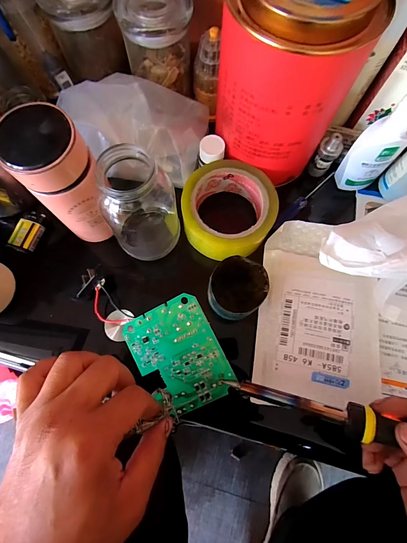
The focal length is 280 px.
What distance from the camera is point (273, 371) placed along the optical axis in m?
0.285

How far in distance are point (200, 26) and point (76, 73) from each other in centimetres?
15.6

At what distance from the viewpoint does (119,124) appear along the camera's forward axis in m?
0.299

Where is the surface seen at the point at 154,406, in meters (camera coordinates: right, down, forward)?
(-0.037, 0.102, 0.211)

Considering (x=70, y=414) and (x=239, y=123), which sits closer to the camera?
(x=70, y=414)

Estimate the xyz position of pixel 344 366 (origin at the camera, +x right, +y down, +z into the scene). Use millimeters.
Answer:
(141, 95, 279)

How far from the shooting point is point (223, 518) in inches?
23.44

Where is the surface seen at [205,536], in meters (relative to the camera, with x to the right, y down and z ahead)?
(0.003, 0.555, 0.586)

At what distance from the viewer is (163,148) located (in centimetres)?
31.2

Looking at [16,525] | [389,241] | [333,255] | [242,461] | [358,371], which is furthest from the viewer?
[242,461]

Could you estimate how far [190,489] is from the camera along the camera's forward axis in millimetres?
609

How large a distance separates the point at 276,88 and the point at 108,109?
0.581ft

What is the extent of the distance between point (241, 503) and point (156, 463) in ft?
1.818

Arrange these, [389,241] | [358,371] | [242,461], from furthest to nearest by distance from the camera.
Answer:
1. [242,461]
2. [358,371]
3. [389,241]

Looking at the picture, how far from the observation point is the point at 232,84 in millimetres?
252

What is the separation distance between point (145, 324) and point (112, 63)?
0.322 m

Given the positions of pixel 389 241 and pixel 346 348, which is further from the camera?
pixel 346 348

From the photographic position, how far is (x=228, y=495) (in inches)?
23.93

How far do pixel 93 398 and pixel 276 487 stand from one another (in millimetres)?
594

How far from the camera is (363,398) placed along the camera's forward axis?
0.878ft

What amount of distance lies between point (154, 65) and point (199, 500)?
78.8 centimetres

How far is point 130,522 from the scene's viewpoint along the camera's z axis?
174mm

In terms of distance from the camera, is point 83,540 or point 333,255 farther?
point 333,255
